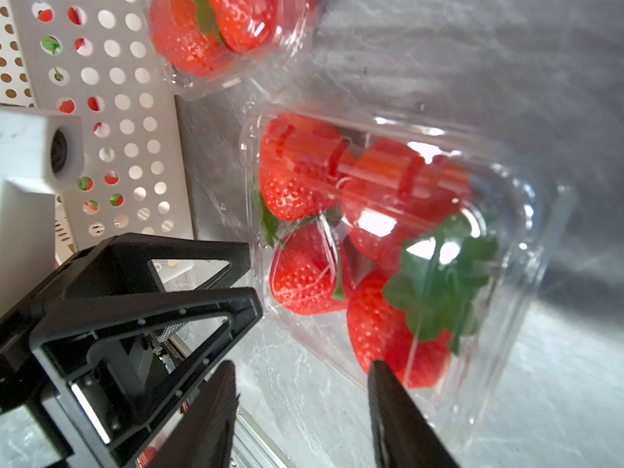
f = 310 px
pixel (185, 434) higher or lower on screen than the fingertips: Lower.
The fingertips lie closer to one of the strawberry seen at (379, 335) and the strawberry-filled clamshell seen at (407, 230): the strawberry.
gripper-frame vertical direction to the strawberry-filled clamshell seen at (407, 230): Up.
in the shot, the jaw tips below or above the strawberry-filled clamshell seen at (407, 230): Below.
